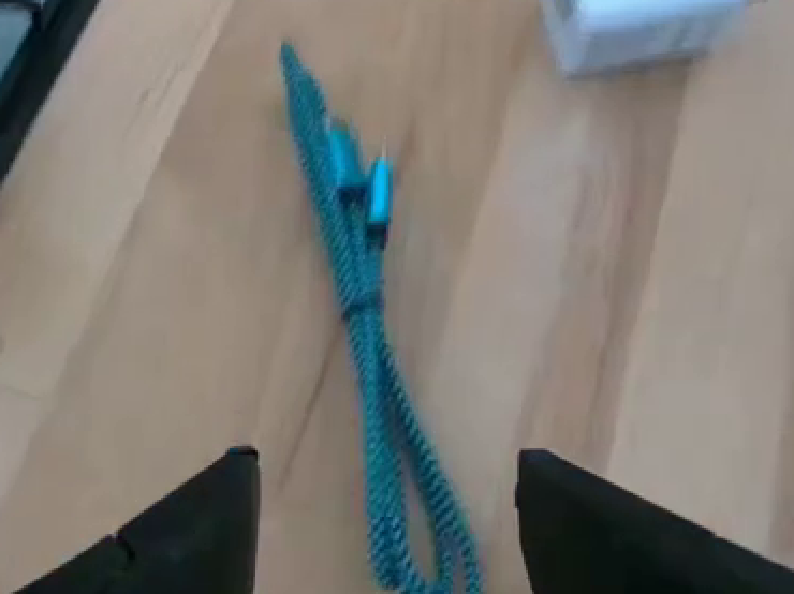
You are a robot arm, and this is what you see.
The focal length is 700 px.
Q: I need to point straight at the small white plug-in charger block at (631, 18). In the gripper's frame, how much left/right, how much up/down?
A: To line the gripper up with the small white plug-in charger block at (631, 18) in its own frame, it should move 2.9 inches to the right and 3.0 inches up.
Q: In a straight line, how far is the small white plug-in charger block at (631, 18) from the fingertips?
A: The small white plug-in charger block at (631, 18) is 5.9 inches away.
